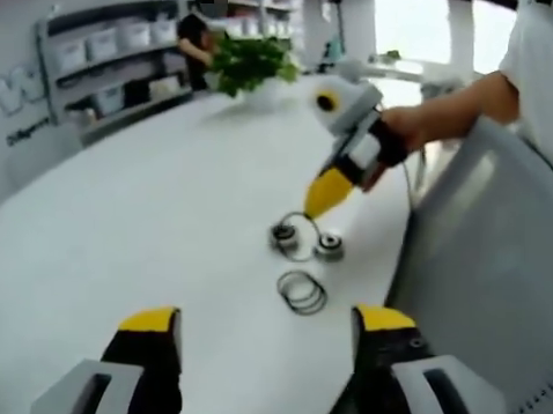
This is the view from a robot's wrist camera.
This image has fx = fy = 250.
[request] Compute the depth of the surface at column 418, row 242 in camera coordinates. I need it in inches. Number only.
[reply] 12.3
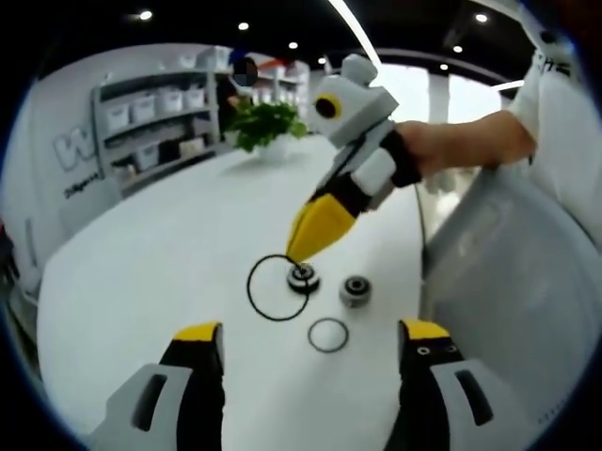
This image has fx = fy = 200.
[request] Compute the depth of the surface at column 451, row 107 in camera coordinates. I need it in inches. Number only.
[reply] 124.4
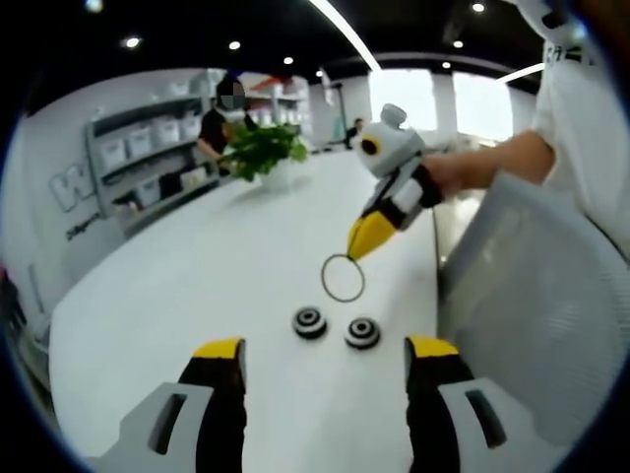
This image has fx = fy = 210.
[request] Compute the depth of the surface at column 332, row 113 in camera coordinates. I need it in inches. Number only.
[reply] 173.1
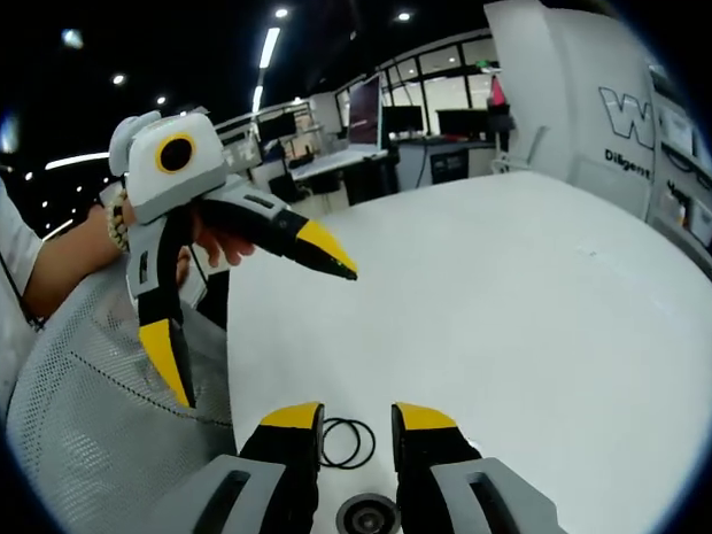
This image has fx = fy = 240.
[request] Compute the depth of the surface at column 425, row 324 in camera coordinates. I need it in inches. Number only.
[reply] 9.7
